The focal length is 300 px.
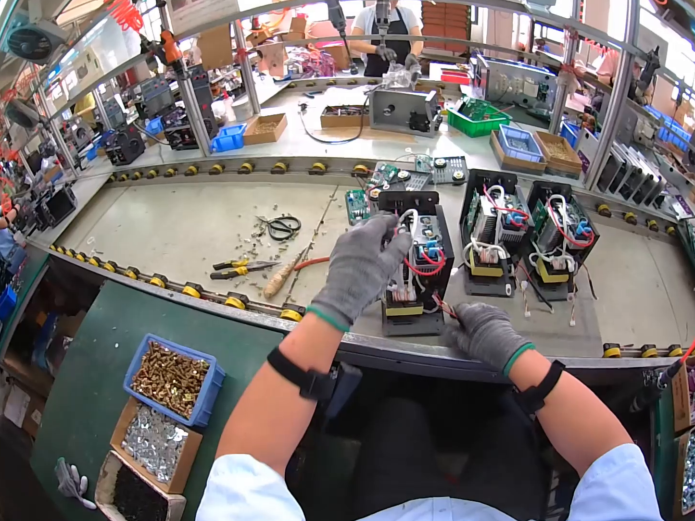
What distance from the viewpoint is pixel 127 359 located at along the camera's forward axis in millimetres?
519

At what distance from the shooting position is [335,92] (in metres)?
1.510

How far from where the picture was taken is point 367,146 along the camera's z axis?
3.420 ft

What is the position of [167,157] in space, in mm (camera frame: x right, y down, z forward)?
(-891, -508, 1202)

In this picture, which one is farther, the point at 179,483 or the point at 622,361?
the point at 622,361

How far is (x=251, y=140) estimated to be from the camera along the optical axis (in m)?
1.086

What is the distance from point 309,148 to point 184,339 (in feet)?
2.486

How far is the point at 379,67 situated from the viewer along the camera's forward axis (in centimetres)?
150.9

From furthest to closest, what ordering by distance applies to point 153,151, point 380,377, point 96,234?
point 153,151 → point 96,234 → point 380,377

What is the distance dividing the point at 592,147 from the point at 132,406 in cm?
151.5

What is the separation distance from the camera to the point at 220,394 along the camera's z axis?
0.465 m

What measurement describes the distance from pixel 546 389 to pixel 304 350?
326 millimetres

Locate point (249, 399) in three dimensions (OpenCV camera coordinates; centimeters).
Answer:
(-11.1, 15.5, 29.2)

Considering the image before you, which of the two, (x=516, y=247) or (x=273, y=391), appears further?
(x=516, y=247)

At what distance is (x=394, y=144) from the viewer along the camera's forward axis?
3.286 feet

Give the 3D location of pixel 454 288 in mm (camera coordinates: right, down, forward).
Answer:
(218, 56, 573)

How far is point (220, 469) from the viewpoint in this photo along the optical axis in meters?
0.231

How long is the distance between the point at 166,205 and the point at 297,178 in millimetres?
591

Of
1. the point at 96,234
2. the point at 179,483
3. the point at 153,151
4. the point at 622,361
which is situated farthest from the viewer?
the point at 153,151

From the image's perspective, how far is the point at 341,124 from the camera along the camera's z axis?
1.074 m

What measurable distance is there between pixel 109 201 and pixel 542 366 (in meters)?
1.755

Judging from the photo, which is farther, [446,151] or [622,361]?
[446,151]

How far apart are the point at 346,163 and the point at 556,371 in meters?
0.858
